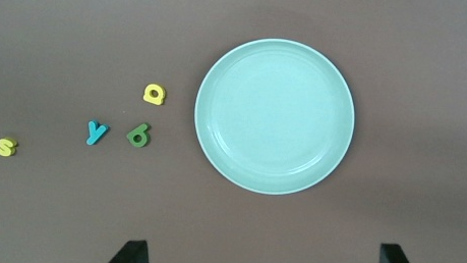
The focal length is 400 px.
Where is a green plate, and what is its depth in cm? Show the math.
Position in the image: (274, 116)
Endpoints: (194, 117), (354, 117)
Size in pixels = 354 - 194 = 160 px
True size ≈ 19.8 cm
Distance from the camera = focal length * true size / size in pixels = 400 * 19.8 / 160 = 49.5 cm
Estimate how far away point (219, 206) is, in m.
0.54
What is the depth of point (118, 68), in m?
0.51
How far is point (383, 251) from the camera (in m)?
0.14
